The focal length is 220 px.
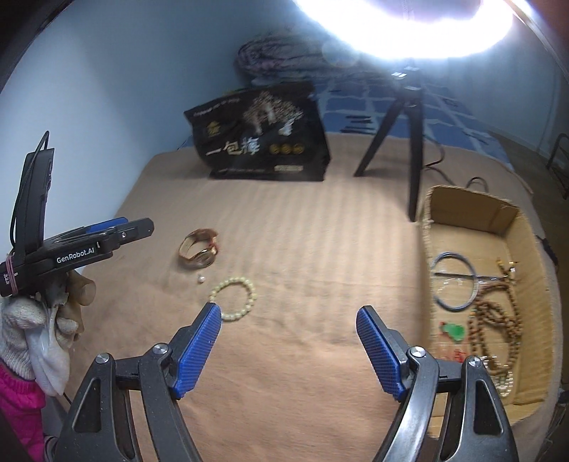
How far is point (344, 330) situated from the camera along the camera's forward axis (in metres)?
0.210

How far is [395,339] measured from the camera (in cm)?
8.1

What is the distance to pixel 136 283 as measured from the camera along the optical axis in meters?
0.307

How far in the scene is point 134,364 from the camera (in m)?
0.063

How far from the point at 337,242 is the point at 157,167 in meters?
0.532

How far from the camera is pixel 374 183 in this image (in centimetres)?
31.9

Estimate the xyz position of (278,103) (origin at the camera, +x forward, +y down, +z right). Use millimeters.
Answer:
(269, -208, -10)

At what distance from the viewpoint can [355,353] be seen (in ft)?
0.636

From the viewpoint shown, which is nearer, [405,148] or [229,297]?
[229,297]

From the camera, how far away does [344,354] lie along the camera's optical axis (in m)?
0.196

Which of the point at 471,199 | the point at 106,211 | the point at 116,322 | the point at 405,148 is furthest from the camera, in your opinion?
the point at 106,211

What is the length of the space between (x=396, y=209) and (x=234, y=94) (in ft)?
0.981

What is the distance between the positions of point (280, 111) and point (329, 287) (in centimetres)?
25.6

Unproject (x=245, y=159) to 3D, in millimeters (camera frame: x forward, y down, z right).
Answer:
(361, -156, -72)

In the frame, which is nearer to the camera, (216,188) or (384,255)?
(384,255)

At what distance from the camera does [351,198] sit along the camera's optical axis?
12.18 inches

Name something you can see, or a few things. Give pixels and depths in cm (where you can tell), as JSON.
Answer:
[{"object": "pearl", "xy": [201, 279], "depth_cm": 28.1}, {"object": "cardboard box", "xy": [469, 206], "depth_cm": 20.7}, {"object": "leather bracelet", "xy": [199, 248]}, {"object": "pink sleeve", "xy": [17, 401]}, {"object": "dark wire hoop", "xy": [455, 280]}, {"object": "cream bead bracelet", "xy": [233, 298]}]

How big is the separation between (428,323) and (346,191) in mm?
230
